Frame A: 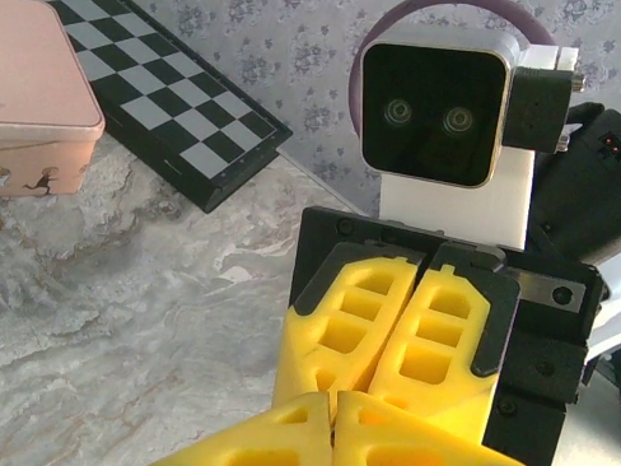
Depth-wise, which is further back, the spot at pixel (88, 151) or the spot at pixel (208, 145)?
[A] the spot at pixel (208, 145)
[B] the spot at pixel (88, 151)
A
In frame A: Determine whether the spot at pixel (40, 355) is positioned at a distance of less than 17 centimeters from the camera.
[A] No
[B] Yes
A
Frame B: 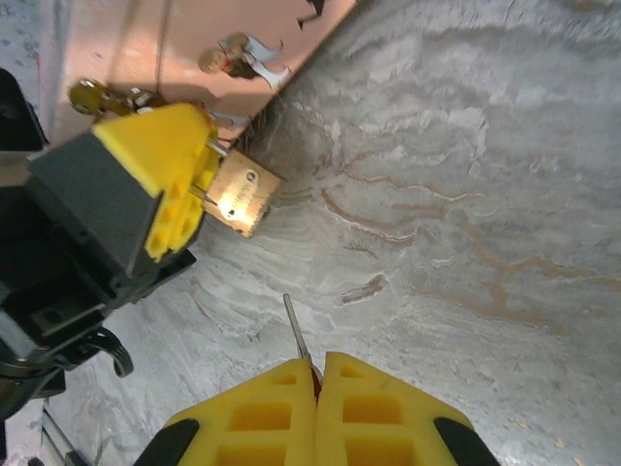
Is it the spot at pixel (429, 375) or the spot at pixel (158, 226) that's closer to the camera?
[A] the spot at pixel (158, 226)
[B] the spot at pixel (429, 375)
B
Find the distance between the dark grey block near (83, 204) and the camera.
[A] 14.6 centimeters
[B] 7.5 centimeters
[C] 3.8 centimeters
A
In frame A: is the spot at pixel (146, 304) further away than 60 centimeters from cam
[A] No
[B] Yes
A
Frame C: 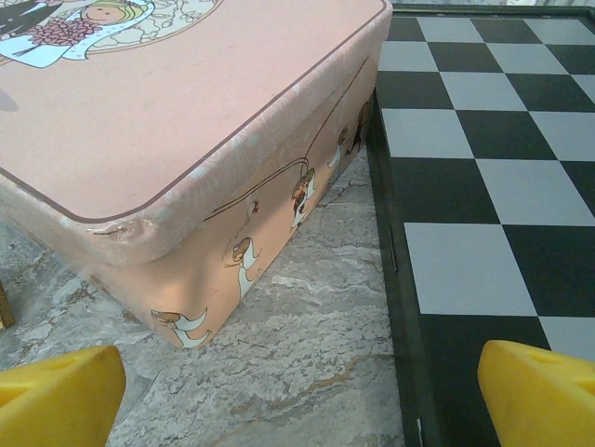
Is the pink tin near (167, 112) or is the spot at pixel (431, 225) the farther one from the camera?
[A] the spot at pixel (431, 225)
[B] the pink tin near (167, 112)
A
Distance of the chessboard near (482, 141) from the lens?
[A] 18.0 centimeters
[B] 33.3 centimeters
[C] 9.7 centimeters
A
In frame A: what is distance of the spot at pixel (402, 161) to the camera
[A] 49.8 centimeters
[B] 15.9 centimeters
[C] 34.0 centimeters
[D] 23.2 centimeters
B
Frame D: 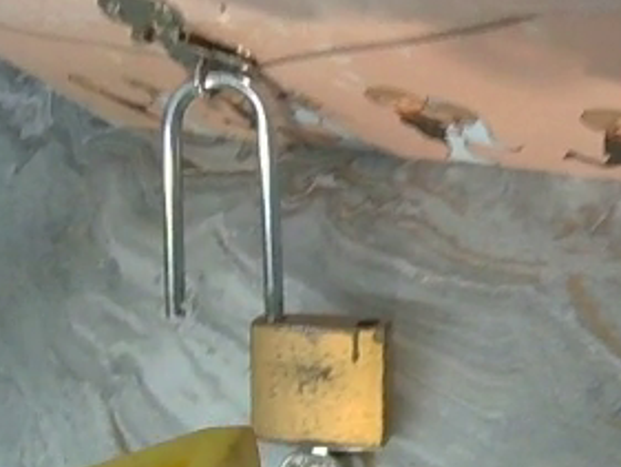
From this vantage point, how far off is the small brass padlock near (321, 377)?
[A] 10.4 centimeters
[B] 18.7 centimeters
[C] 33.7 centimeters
B
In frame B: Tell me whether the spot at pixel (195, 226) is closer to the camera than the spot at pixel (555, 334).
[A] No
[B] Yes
A
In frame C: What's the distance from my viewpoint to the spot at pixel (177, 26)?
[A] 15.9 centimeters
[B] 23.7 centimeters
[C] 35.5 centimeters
A
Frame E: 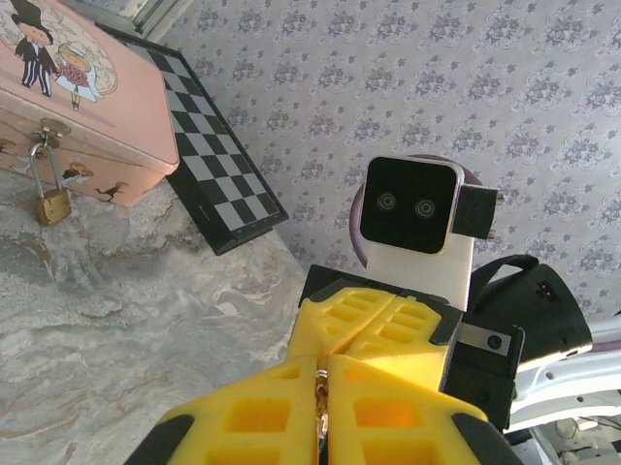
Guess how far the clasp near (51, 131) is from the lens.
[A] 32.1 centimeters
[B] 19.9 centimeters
A
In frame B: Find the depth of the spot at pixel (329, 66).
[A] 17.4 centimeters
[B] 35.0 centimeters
A
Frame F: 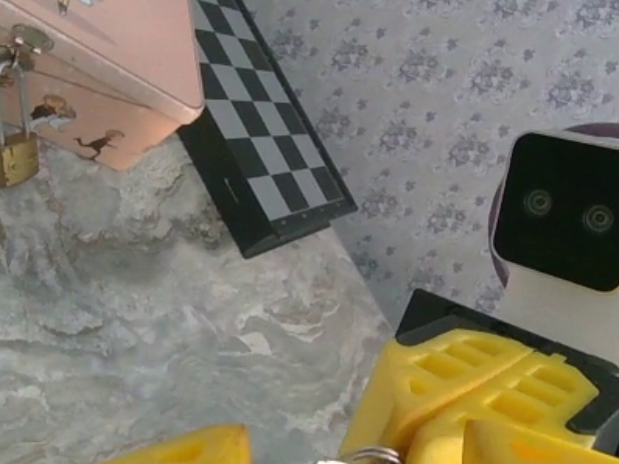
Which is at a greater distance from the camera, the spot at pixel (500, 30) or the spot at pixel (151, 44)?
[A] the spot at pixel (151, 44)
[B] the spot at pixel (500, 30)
B
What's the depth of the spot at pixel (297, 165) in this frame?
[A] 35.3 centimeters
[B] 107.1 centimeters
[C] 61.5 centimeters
C
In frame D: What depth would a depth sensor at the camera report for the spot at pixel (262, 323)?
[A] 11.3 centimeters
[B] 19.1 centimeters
B
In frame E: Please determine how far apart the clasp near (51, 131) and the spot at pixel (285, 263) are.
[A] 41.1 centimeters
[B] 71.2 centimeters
A
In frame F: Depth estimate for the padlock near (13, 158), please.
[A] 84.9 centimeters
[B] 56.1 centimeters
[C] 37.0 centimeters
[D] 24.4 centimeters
C
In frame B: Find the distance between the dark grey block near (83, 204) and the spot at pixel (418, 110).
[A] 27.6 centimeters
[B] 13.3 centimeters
B
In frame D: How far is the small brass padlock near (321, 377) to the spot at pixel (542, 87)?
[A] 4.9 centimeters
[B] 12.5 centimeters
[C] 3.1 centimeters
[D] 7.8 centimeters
D
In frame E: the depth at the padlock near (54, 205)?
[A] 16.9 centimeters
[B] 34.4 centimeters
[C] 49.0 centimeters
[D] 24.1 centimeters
B
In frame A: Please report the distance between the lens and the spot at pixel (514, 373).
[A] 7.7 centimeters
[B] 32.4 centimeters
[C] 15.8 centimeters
C
